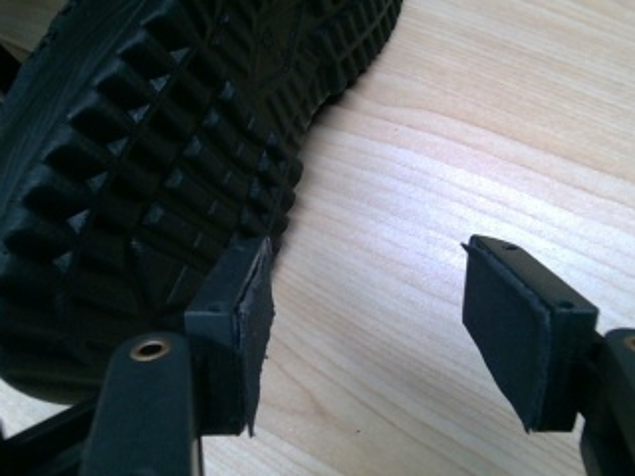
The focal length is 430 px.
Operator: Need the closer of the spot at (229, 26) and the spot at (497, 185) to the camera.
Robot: spot at (229, 26)
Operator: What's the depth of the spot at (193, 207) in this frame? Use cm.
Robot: 12.2
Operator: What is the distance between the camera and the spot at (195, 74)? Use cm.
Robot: 11.4
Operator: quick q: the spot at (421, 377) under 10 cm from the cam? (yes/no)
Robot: No.
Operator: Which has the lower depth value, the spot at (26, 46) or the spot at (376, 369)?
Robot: spot at (376, 369)
